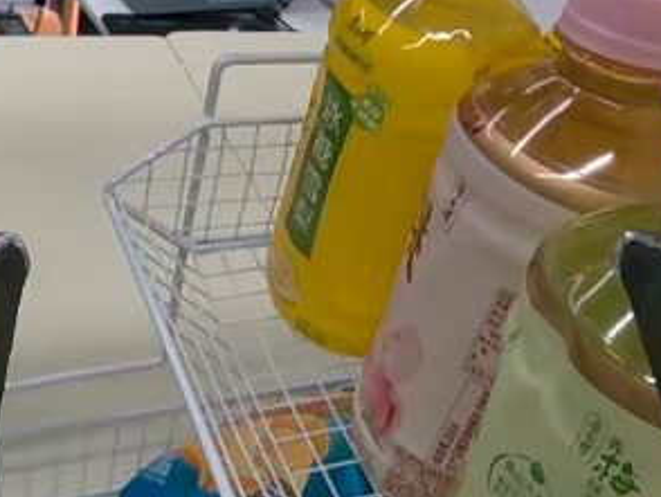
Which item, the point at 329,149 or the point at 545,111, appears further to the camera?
the point at 329,149

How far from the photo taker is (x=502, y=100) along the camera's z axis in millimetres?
209

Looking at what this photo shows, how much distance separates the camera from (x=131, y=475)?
41.7 cm

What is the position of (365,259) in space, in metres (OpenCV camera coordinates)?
(0.011, 0.003, 0.284)

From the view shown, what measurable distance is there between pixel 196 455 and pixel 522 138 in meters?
0.224

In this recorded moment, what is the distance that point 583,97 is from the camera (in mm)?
201

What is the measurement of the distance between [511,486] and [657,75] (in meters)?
0.091

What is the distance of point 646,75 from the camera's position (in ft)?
0.624

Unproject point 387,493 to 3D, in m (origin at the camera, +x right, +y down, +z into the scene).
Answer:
(0.016, 0.069, 0.259)

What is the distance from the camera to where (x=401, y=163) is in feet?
0.853

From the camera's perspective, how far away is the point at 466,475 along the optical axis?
0.192 meters

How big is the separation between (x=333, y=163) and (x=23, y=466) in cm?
23.4

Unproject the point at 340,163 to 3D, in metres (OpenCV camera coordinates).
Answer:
(0.003, -0.026, 0.271)

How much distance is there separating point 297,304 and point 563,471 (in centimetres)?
16.3

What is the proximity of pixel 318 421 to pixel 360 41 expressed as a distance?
0.155m

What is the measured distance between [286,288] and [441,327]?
0.099 m

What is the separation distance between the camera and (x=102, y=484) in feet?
1.345

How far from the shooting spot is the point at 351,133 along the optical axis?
0.862ft

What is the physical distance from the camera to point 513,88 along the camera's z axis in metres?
0.209
